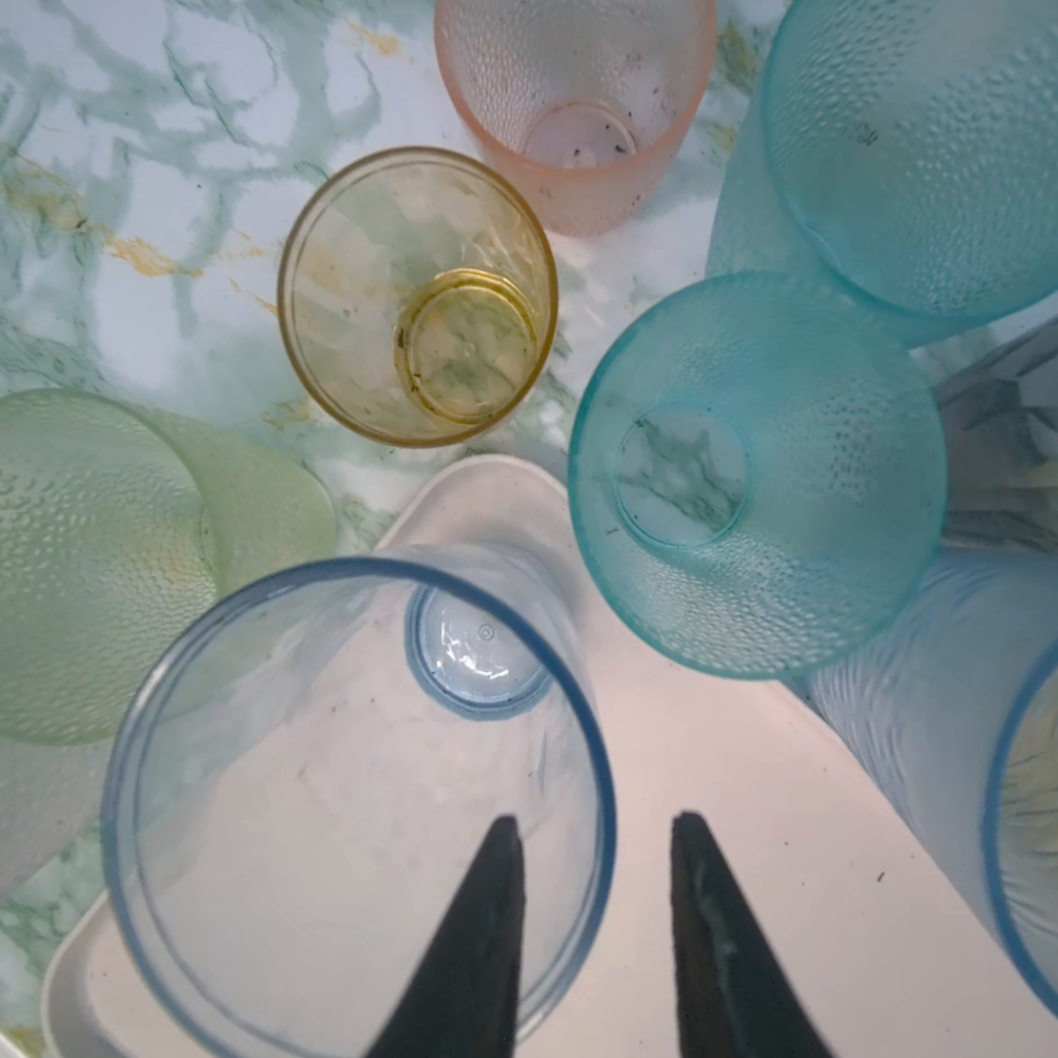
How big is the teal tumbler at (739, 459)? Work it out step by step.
True span: about 7.9 cm
Endpoints: (622, 334), (888, 618)
Span in pixels = sqrt((888 - 622)^2 + (618 - 334)^2) = 389 px
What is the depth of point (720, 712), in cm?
24.6
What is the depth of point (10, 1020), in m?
0.247
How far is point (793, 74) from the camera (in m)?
0.133
